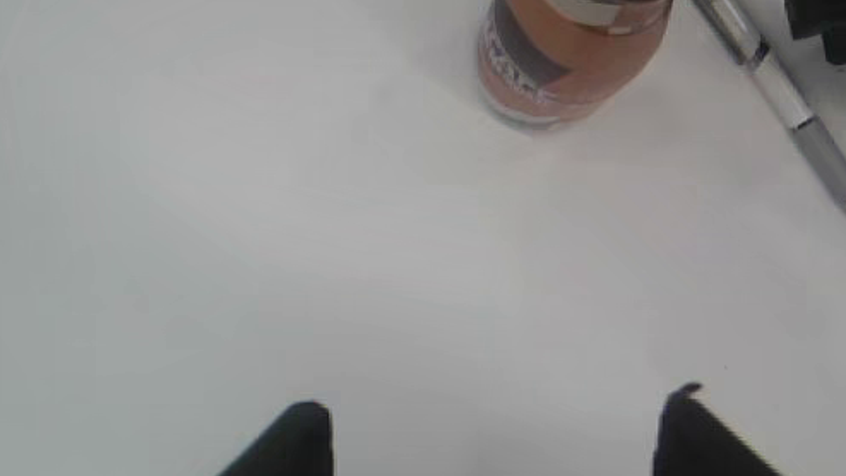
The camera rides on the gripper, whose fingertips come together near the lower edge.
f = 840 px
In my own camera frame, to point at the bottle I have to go up.
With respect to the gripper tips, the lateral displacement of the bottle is 0.025 m to the right.
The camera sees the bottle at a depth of 0.248 m.
